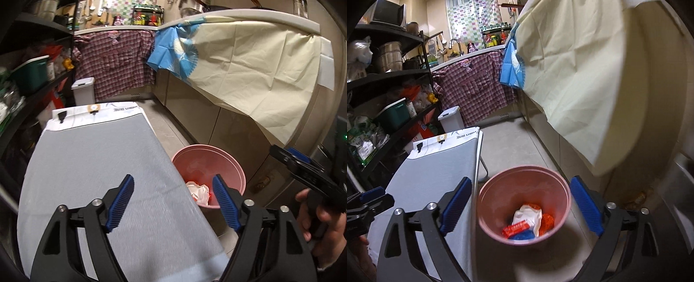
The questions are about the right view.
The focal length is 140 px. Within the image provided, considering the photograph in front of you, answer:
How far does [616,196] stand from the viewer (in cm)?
27.4

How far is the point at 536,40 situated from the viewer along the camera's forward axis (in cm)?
34.4

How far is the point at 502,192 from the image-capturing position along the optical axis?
422mm

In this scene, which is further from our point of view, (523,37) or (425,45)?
(425,45)

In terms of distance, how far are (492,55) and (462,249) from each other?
138.9 cm

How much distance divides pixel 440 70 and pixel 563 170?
1396 mm

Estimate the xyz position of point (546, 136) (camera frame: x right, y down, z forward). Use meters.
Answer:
(0.140, -0.022, 0.729)

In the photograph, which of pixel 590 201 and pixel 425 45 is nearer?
pixel 590 201

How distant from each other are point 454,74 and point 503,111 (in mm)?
686

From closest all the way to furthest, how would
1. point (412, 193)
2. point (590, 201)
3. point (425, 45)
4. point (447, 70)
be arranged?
1. point (590, 201)
2. point (412, 193)
3. point (447, 70)
4. point (425, 45)

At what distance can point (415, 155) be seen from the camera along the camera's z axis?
1.829ft

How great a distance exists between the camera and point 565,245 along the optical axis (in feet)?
1.239

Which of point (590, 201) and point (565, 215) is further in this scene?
point (565, 215)

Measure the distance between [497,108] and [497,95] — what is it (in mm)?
140

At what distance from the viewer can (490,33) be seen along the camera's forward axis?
133.1 cm

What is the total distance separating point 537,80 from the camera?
1.399 ft

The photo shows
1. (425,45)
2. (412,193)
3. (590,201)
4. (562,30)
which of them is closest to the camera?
(590,201)

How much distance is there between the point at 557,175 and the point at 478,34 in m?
2.032

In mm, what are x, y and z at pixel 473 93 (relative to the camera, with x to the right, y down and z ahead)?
(-475, -478, 1245)

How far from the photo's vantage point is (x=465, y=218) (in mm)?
232

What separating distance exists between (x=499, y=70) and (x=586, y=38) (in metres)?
1.170

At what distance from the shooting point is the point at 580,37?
0.502ft

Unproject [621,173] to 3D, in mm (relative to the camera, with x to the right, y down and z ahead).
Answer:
(216, 70, 223)
